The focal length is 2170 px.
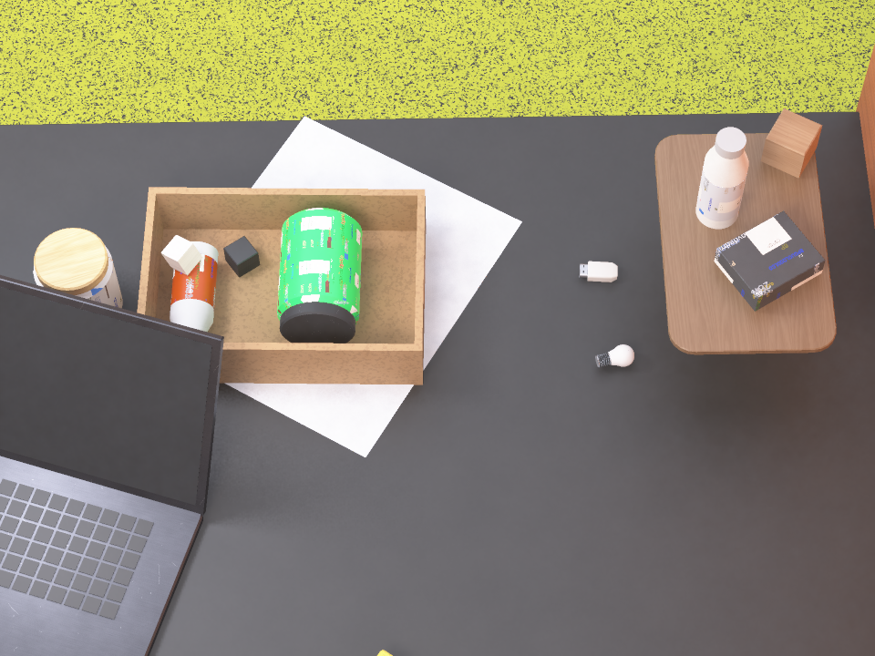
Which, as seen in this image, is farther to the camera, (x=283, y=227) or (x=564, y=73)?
(x=564, y=73)

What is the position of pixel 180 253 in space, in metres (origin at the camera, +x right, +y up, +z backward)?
(-0.274, 0.079, -2.308)

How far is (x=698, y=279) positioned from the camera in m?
2.228

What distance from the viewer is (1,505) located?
2237mm

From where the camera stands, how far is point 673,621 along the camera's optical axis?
7.162 ft

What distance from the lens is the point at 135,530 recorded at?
2.222 meters

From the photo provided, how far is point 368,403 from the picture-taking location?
7.567 feet

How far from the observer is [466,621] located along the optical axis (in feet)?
7.166

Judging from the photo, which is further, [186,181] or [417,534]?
[186,181]

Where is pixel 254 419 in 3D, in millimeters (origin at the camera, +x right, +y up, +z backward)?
(-194, -97, -2298)

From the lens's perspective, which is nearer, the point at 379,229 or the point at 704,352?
the point at 704,352

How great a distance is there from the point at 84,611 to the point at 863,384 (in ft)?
2.791

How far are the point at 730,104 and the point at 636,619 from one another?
1407 millimetres

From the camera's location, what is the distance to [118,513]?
2231 millimetres

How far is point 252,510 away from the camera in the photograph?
2246mm

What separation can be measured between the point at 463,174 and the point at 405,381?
27.6 centimetres

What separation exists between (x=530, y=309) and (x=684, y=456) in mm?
239
